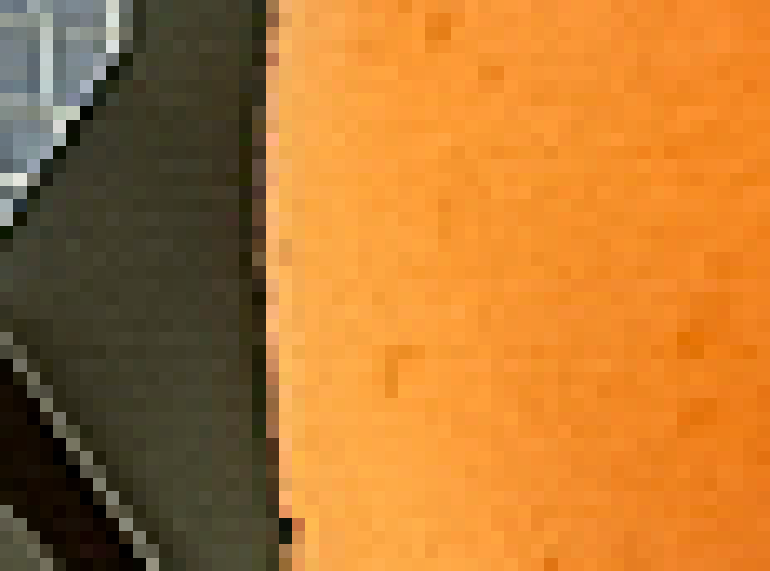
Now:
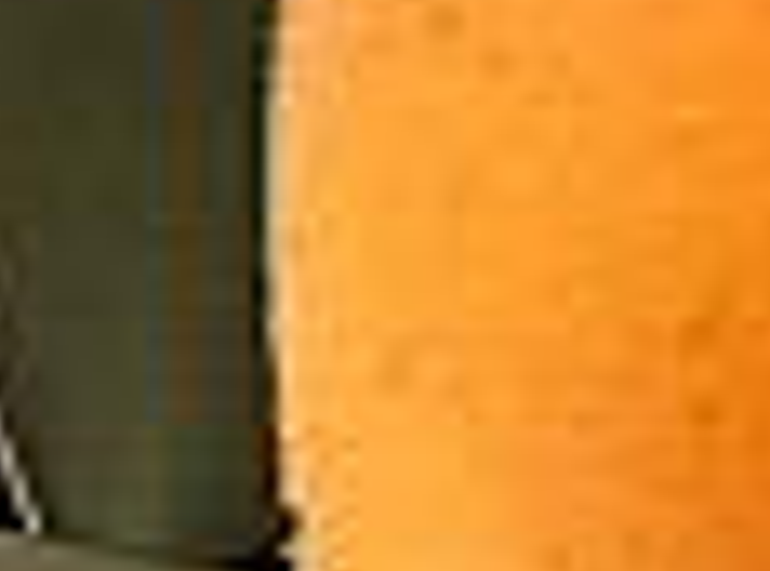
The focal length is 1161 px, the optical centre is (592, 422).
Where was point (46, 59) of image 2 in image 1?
[152, 325]
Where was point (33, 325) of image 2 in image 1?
[186, 516]
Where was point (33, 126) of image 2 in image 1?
[153, 373]
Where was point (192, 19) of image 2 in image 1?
[251, 283]
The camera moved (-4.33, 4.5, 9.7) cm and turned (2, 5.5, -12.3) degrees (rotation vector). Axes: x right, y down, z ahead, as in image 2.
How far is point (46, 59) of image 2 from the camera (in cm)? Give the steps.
Same point in image 1: (152, 325)
Lens distortion: small
With the camera's turn undone = (152, 325) rotated by (-2, -5.5, 12.3) degrees = (50, 255)
Parallax in y = 255 - 59 = 196 px
Pixels from centre = 255 - 422 = -167 px
Depth = (focal length * move down - pixels from centre * move ahead) / parallax = (1161 * 4.5 - (-167) * 9.7) / 196 = (5224.5 - (-1619.9)) / 196 = 6844.4 / 196 = 34.9 cm
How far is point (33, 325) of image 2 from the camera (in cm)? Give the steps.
Same point in image 1: (186, 516)
Lens distortion: small
With the camera's turn undone = (186, 516) rotated by (-2, -5.5, 12.3) degrees = (40, 456)
Parallax in y = 456 - 325 = 131 px
Pixels from centre = 456 - 422 = 34 px
Depth = (focal length * move down - pixels from centre * move ahead) / parallax = (1161 * 4.5 - 34 * 9.7) / 131 = (5224.5 - 329.8) / 131 = 4894.7 / 131 = 37.4 cm
